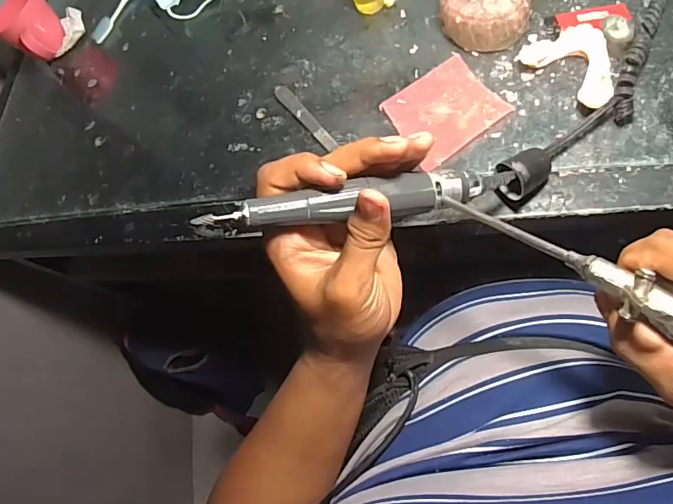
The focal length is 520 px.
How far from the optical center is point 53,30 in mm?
564

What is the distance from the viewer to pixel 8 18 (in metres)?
0.518

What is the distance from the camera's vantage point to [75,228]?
19.75 inches

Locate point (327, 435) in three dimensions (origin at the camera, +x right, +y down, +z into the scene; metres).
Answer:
(-0.007, 0.133, 0.362)

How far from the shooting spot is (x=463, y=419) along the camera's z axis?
330 millimetres

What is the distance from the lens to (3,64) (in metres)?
0.662

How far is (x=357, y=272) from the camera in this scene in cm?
28.6

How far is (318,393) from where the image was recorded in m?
0.344

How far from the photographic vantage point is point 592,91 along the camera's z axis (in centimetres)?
35.2

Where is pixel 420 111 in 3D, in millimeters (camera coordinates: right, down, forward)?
(68, -113, 405)

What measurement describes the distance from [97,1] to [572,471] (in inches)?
29.36

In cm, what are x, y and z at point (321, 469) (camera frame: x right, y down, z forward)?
(-1.2, 16.5, 37.0)

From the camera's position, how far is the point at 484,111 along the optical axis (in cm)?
38.8
